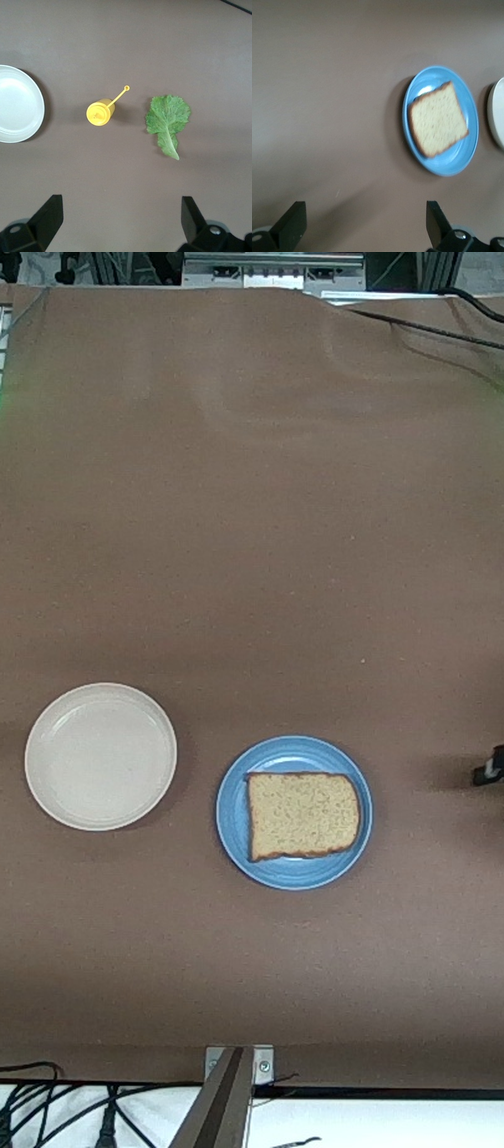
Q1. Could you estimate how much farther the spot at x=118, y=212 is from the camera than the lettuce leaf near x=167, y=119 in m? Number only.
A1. 0.084

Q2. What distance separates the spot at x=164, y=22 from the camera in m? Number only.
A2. 0.500

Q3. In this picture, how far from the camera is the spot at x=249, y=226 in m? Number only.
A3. 0.604

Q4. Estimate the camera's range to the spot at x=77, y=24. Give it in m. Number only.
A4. 0.509

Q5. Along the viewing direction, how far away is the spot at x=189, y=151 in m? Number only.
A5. 0.565

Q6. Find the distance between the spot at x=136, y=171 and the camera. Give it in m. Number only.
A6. 0.582

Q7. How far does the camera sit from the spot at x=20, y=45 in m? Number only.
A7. 0.524

